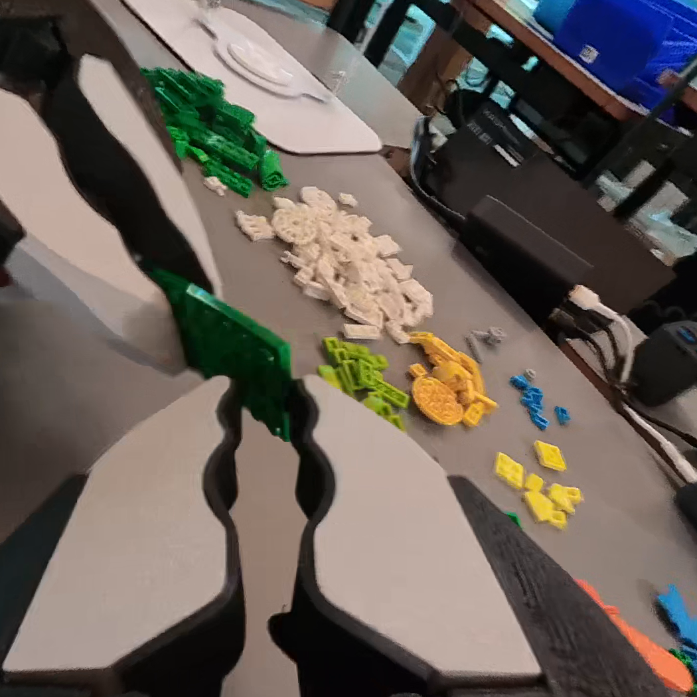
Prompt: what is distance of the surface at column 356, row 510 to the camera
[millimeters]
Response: 85 mm.

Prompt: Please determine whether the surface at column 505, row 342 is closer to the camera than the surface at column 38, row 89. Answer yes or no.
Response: No.

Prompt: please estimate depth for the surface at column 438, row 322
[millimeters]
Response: 374 mm.

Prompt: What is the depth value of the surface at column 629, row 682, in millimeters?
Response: 64 mm.

